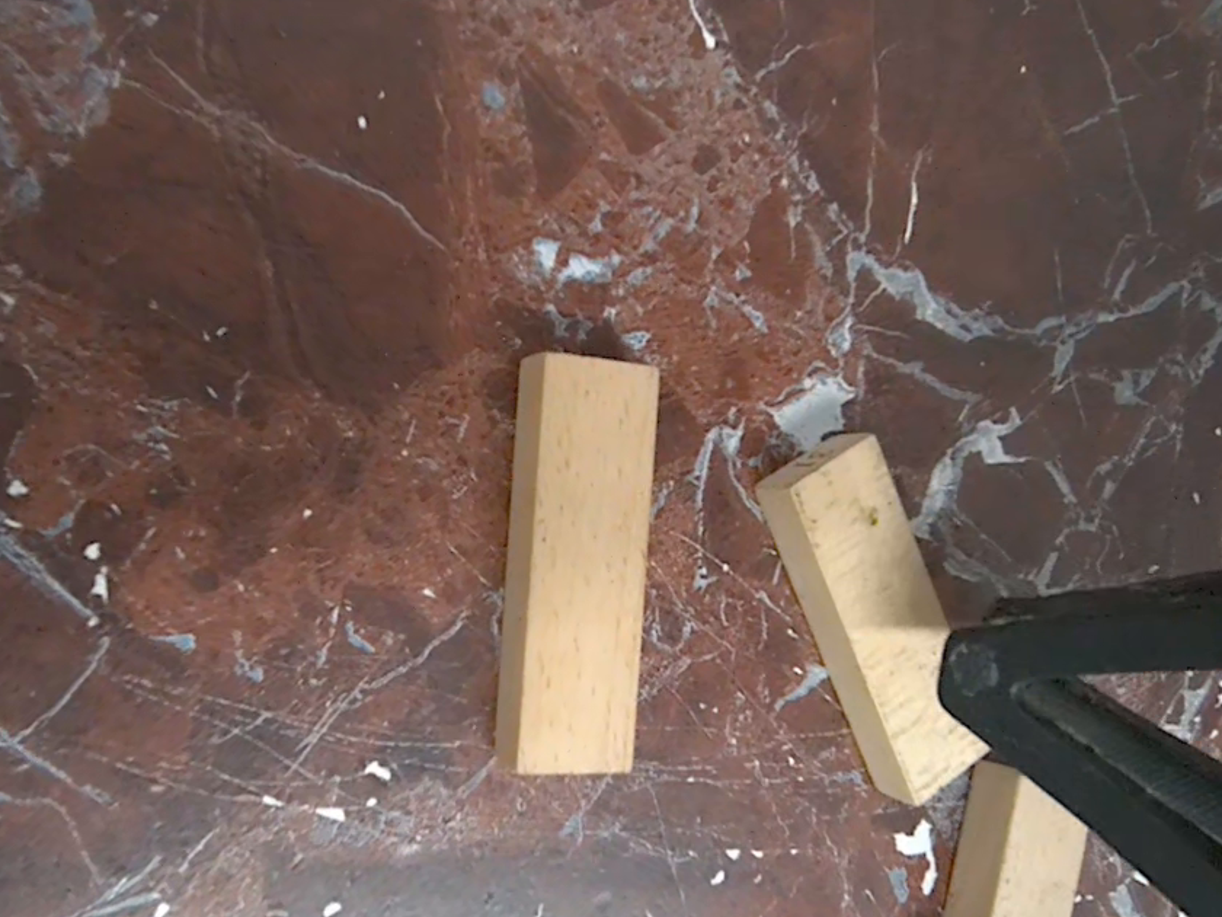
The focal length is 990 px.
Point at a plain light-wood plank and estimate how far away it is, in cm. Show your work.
Pixel: (582, 467)
Opposite edges: (508, 561), (645, 570)
Size in pixels = √((645 − 508)² + (570 − 561)²) = 137 px
True size ≈ 2.7 cm
Depth = focal length × true size / size in pixels = 990 × 2.7 / 137 = 19.5 cm
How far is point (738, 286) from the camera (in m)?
0.216
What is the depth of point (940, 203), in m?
0.235
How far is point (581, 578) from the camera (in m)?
0.189
